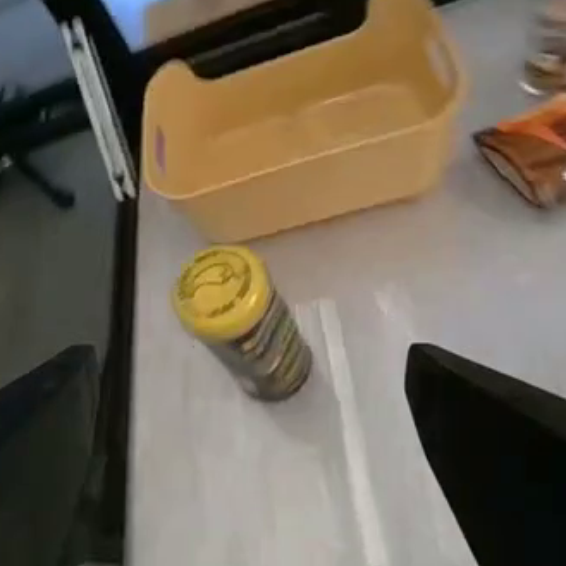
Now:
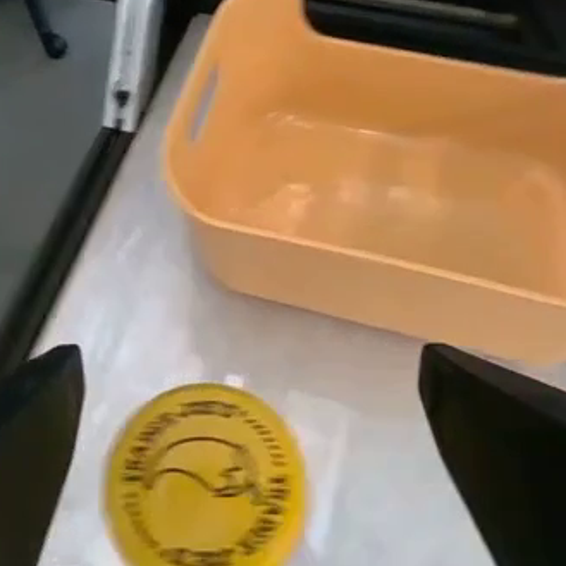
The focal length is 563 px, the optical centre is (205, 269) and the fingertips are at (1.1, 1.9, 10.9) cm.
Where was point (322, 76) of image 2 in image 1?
[225, 102]
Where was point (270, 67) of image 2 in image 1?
[191, 112]
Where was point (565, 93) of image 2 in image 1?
[360, 38]
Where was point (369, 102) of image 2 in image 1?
[260, 102]
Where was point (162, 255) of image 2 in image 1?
[180, 249]
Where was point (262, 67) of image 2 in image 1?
[187, 115]
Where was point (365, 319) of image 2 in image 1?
[318, 215]
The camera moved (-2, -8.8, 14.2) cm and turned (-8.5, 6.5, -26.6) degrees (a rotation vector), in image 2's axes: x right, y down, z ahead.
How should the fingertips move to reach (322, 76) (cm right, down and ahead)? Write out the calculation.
In image 1: (225, 102)
Lens distortion: small
Corrected for the turn = (225, 102) rotated by (8.5, -6.5, 26.6) degrees = (259, 24)
Shift in x = 259 - 322 = -63 px
Pixels from centre = 259 - 205 = 54 px
Depth = (focal length * move right - pixels from centre * move ahead) / shift = (563 * (-2) - 54 * 14.2) / (-63) = (-1126 - 766.8) / (-63) = -1892.8 / (-63) = 30.0 cm
Right of the camera = (x - centre x) * depth / focal length = (322 - 205) * 30.0 / 563 = 6.2 cm
Down from the camera = (y - centre y) * depth / focal length = (76 - 269) * 30.0 / 563 = -10.3 cm
Offset = (right, down, depth) - fingertips = (6.2, -10.3, 30.0) - (1.1, 1.9, 10.9) = (5.1, -12.2, 19.1) cm
Is that point where the fingertips would close? no
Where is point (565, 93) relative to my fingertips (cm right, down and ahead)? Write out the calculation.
In image 1: (360, 38)
Lens distortion: small
Corrected for the turn = (360, 38) rotated by (8.5, -6.5, 26.6) degrees = (410, 32)
Shift in x = 410 - 565 = -155 px
Pixels from centre = 410 - 205 = 205 px
Depth = (focal length * move right - pixels from centre * move ahead) / shift = (563 * (-2) - 205 * 14.2) / (-155) = (-1126 - 2911) / (-155) = -4037 / (-155) = 26.0 cm
Right of the camera ~ 16.8 cm
Down from the camera ~ -8.3 cm
Offset = (right, down, depth) - fingertips = (16.8, -8.3, 26.0) - (1.1, 1.9, 10.9) = (15.7, -10.2, 15.1) cm
Is that point where the fingertips would close? no
